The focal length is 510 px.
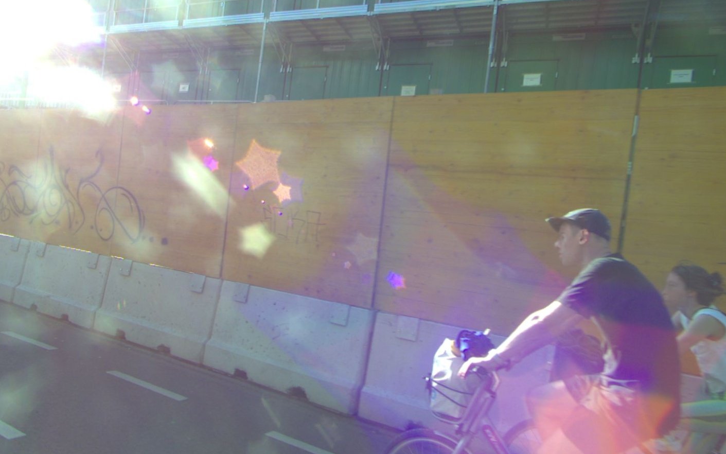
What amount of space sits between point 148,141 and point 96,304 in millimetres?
2265

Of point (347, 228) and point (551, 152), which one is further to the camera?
point (347, 228)

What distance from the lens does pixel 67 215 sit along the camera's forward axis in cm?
719

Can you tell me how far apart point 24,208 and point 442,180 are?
6.77 m

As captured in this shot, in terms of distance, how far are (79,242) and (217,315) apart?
281 cm

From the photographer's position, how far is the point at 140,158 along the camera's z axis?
6.55 m

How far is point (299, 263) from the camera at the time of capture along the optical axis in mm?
5401

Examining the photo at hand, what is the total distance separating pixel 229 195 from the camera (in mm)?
5888

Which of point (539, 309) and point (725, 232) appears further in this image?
point (539, 309)

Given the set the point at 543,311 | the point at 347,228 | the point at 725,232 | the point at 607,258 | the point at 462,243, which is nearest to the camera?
the point at 607,258

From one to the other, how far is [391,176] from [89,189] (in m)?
4.65

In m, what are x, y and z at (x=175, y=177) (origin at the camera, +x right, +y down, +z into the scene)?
(-2.37, -0.60, 6.26)

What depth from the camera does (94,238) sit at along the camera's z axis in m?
6.90

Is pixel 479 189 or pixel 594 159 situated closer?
pixel 594 159

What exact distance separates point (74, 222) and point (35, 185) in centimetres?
122

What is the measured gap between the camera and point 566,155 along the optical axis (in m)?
4.36

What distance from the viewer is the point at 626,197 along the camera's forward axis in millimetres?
4177

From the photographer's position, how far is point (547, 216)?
4.40 metres

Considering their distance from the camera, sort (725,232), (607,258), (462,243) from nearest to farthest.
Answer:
(607,258)
(725,232)
(462,243)

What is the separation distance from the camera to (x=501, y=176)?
15.0ft

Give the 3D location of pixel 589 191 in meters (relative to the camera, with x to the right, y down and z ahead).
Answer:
(1.80, -0.27, 4.29)

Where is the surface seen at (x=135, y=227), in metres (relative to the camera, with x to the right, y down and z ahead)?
(-3.04, 0.00, 6.54)

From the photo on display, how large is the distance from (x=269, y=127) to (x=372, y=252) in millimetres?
1858
